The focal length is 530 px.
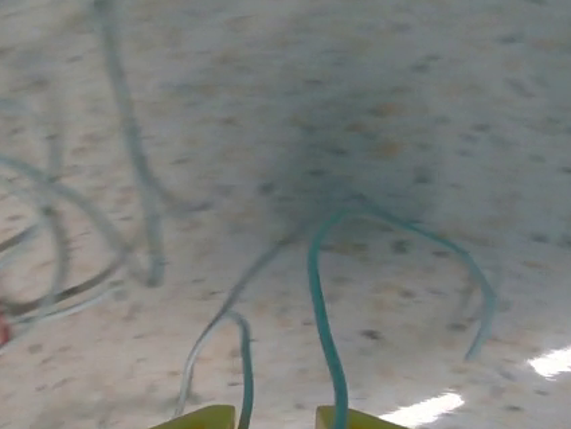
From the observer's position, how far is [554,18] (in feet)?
0.37

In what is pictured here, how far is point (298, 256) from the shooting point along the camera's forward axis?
128mm

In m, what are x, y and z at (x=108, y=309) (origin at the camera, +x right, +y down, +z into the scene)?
(-0.047, 0.025, 0.137)

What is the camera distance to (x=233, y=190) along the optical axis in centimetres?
12.8

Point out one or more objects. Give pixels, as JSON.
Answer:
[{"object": "pale strand", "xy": [321, 312]}]

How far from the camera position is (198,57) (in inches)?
4.94

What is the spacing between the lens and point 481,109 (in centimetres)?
11.8

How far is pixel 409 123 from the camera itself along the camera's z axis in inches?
4.74

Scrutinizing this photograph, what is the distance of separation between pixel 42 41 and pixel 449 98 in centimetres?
9.9

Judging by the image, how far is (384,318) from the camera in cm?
12.7

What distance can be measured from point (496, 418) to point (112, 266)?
0.338 ft

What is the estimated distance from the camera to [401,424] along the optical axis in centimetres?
12.9

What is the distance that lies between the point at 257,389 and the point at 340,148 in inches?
2.53

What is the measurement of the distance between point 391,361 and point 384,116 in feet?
0.19

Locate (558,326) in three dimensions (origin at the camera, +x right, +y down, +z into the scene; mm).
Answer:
(62, 26, 121)
